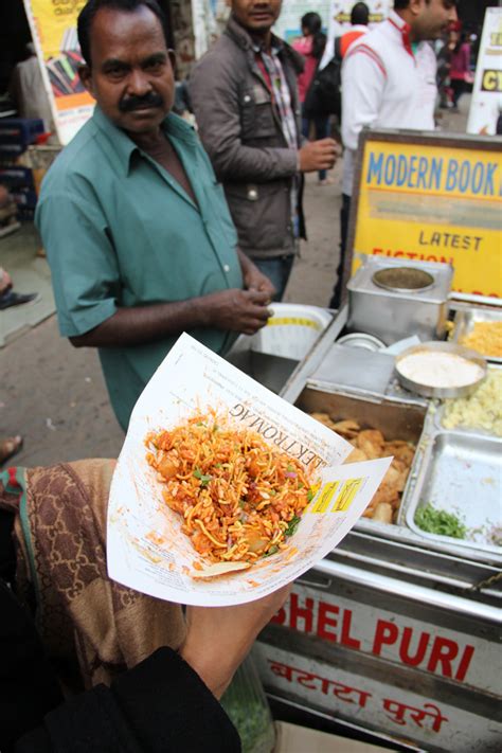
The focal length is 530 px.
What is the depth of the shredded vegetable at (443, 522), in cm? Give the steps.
Opposite edges: (415, 513), (465, 534)
True span ≈ 18.5 cm
Apparent span = √((465 - 415)² + (534 - 513)²) = 54 px
Depth = focal length × true span / apparent span = 530 × 18.5 / 54 = 181.6 cm
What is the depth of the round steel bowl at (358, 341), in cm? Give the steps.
Opposite edges: (338, 338), (385, 348)
True span ≈ 24.2 cm
Apparent span = √((385 - 338)² + (348 - 338)²) = 48 px
Depth = focal length × true span / apparent span = 530 × 24.2 / 48 = 267.2 cm
